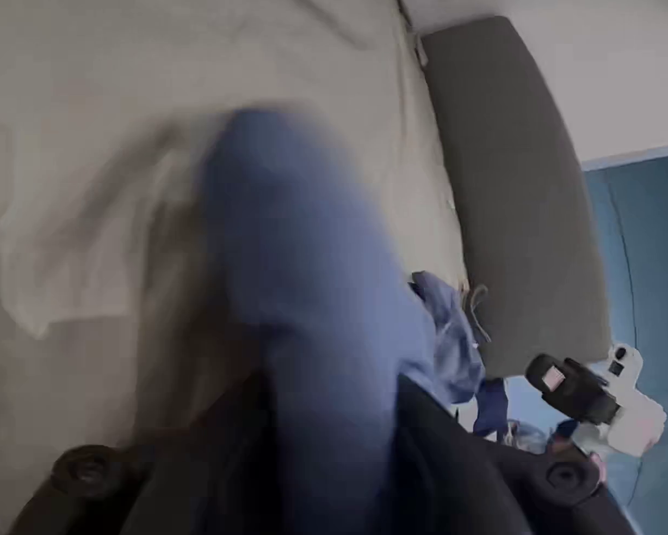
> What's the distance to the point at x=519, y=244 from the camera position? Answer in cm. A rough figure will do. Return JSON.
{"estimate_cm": 89}
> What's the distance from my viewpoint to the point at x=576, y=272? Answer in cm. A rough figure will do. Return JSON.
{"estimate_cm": 78}
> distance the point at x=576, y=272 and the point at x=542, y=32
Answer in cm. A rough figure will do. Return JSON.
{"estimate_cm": 113}
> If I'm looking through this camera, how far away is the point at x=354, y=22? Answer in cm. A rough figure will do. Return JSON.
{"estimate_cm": 34}
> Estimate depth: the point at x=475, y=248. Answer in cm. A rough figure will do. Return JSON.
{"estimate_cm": 96}
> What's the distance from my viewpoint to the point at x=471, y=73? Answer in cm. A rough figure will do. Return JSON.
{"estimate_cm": 104}
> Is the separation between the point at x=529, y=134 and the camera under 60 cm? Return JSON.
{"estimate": false}
